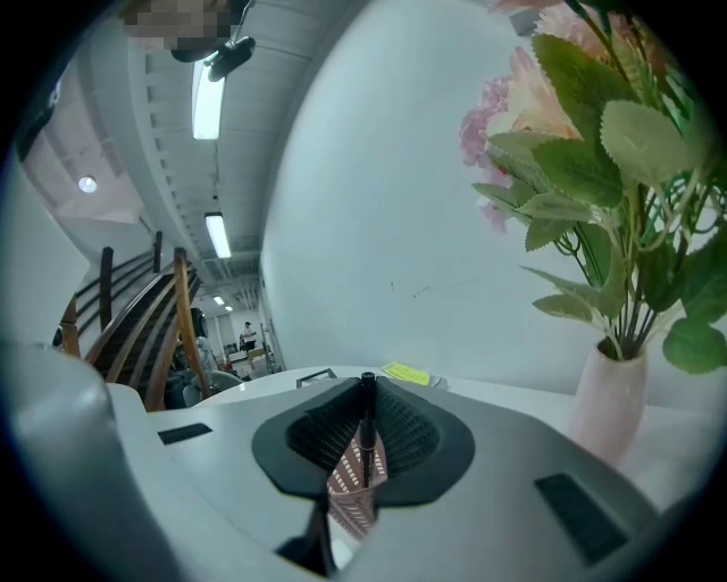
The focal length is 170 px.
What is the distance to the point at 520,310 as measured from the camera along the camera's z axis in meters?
0.199

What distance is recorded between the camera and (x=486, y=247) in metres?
0.226

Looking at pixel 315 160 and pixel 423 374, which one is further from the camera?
pixel 315 160

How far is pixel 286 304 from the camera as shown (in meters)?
1.470

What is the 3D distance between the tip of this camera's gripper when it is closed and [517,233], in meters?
0.269

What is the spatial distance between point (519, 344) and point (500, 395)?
0.085m

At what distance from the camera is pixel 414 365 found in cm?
38.6

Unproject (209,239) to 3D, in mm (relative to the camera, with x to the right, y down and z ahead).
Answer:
(-2756, -937, 2351)

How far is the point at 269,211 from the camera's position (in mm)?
1644

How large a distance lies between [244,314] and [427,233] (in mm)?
4839

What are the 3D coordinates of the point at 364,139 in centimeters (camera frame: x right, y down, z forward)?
(-0.4, -42.2, 38.2)

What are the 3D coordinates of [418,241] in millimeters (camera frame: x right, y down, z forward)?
(105, -100, 323)

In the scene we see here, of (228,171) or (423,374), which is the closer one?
(423,374)

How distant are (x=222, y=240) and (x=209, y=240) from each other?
2.313 feet

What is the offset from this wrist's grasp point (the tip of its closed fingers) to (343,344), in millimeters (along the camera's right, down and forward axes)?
(-81, 160, 566)

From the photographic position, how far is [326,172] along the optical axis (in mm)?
566

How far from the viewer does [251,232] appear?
2.727 m

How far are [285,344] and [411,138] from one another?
2.297m

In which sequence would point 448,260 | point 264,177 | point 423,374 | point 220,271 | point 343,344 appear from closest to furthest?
point 448,260, point 423,374, point 343,344, point 264,177, point 220,271

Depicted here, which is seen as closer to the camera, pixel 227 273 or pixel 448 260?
pixel 448 260

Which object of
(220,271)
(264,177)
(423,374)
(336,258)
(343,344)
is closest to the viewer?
(423,374)

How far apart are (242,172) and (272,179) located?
47.4cm

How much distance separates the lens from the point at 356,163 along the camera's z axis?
42.5cm

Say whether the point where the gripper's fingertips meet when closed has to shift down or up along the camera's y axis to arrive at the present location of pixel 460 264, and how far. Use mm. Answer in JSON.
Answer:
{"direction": "up", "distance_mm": 100}

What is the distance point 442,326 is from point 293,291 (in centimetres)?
109.8

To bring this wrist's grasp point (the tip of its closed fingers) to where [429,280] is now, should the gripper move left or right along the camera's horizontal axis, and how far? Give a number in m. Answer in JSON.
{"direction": "right", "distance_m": 0.131}

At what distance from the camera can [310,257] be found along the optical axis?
2.627 ft
